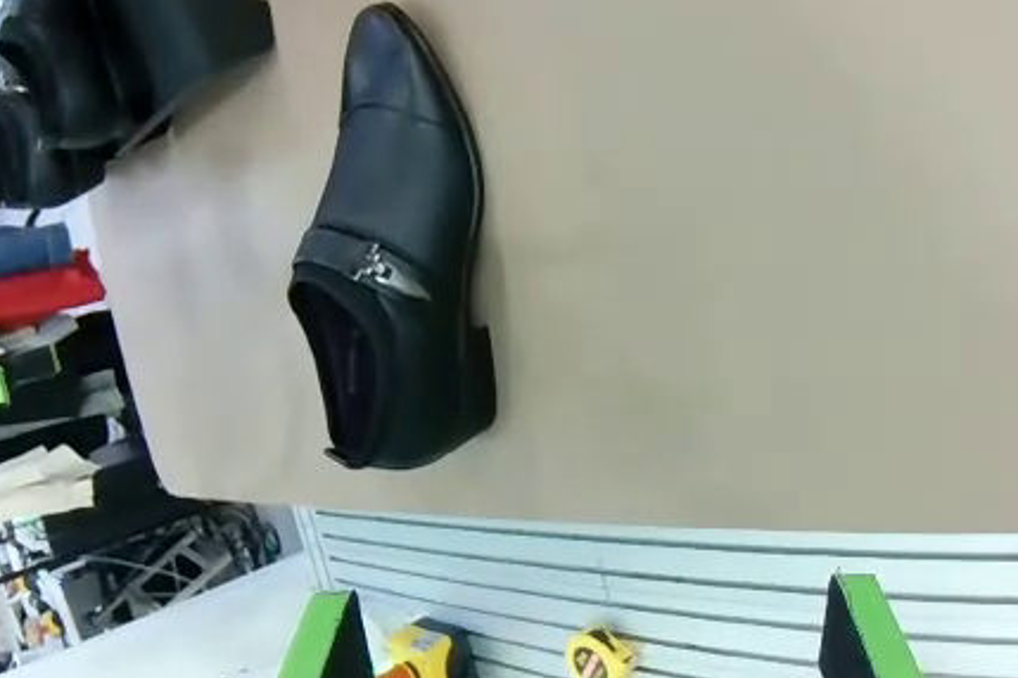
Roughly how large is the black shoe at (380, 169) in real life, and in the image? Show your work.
True size: about 27.4 cm
Edge pixels: (370, 8), (400, 467)
Size in pixels = sqrt((400 - 370)^2 + (467 - 8)^2) = 460 px
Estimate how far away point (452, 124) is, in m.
0.474
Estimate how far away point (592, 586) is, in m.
0.722
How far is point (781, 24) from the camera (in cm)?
35.0
